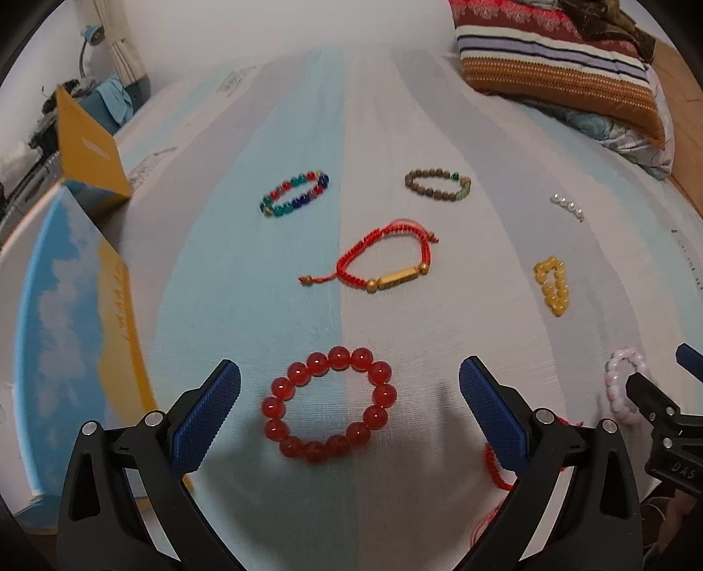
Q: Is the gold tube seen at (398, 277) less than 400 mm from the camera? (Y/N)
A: Y
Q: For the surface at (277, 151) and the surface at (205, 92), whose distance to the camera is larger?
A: the surface at (205, 92)
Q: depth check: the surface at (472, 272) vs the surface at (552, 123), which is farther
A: the surface at (552, 123)
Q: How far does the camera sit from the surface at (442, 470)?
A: 120 mm
